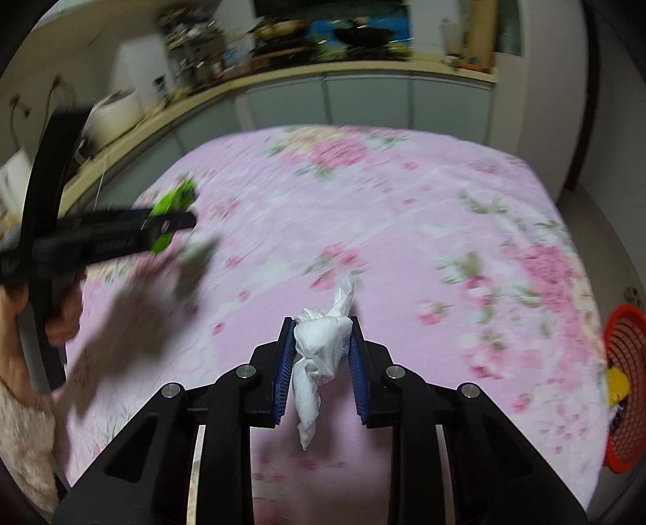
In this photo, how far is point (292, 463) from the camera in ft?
0.35

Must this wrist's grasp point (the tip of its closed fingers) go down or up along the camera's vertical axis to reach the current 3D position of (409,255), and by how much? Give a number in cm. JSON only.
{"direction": "up", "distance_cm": 4.5}

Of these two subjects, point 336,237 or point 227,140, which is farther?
point 227,140

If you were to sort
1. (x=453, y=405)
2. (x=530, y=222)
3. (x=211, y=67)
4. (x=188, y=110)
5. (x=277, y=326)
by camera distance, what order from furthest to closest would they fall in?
(x=211, y=67) → (x=188, y=110) → (x=530, y=222) → (x=277, y=326) → (x=453, y=405)

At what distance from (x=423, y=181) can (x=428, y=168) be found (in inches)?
1.31

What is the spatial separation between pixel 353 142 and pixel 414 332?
0.944ft

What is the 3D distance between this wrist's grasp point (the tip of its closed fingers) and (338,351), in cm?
2.9

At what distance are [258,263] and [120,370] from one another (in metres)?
0.17

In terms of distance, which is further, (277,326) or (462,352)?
(277,326)

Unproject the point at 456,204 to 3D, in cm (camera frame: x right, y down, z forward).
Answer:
(14.1, -6.3, 22.4)

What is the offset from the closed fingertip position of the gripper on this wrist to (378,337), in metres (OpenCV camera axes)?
(0.036, 0.011, 0.025)

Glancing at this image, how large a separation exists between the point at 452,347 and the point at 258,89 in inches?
46.82

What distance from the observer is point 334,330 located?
99 millimetres

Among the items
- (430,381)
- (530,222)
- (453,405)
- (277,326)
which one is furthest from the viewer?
(530,222)

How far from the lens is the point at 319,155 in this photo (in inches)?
12.57

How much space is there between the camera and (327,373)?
97 mm

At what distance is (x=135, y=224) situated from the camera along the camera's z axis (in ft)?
0.39

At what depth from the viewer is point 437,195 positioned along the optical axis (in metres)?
0.24

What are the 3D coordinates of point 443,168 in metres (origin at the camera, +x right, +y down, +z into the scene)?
(0.154, -0.122, 0.269)

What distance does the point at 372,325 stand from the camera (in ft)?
0.53

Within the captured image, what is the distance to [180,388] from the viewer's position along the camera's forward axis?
0.06 m

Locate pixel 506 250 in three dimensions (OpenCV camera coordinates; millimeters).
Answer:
(167, -14, 178)

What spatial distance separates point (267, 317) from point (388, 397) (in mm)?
125

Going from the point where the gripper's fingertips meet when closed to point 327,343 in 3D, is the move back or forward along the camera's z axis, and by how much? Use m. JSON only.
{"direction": "back", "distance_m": 0.033}

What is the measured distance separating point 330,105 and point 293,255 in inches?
38.86

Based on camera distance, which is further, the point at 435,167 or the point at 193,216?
the point at 435,167

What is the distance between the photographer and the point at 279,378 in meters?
0.07
